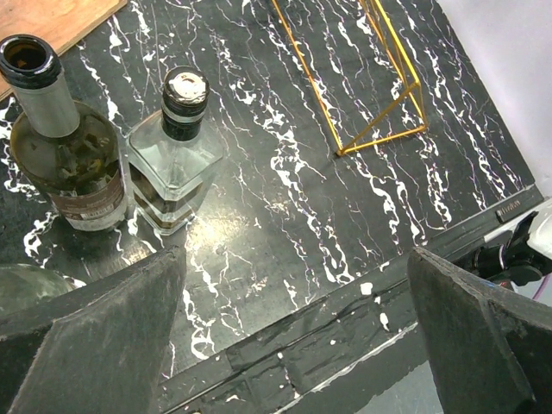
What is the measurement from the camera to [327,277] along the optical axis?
21.05 inches

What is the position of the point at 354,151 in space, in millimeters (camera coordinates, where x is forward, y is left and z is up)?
(612, -130, 92)

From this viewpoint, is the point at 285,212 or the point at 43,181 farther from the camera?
the point at 285,212

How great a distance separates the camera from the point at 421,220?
61.6 cm

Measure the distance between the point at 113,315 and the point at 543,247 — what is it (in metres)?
0.552

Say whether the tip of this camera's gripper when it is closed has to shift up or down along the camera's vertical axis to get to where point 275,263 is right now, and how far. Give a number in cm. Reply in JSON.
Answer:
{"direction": "down", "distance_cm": 5.9}

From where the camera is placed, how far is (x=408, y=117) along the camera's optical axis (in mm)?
671

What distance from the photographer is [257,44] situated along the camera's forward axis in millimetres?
613

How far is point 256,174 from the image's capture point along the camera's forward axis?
21.51 inches

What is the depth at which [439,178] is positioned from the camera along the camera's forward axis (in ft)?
2.152

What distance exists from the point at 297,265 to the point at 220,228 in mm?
119

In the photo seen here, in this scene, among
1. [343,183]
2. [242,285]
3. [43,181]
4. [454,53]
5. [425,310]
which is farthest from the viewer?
[454,53]

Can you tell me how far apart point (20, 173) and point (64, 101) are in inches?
10.87

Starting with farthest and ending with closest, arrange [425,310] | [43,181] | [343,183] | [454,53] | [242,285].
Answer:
1. [454,53]
2. [343,183]
3. [242,285]
4. [43,181]
5. [425,310]

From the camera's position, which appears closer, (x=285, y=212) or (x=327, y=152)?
(x=285, y=212)

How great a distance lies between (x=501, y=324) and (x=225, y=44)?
0.601 m

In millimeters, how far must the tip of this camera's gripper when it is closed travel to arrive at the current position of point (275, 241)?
378

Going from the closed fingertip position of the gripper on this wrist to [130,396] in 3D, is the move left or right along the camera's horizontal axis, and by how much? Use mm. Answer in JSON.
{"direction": "left", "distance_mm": 47}

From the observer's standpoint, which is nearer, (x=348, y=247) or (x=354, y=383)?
(x=354, y=383)

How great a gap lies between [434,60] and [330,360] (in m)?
0.614

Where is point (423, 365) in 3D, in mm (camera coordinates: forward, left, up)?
(537, -221, -236)

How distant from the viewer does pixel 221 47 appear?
0.590 m

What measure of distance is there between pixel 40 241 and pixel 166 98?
0.980 ft

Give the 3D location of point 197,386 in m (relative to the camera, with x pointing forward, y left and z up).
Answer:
(0.448, 0.093, -0.215)

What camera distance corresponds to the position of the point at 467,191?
2.187 feet

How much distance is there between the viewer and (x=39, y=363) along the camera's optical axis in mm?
67

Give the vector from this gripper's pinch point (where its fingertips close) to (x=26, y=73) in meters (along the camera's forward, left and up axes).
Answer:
(0.053, 0.137, 0.088)
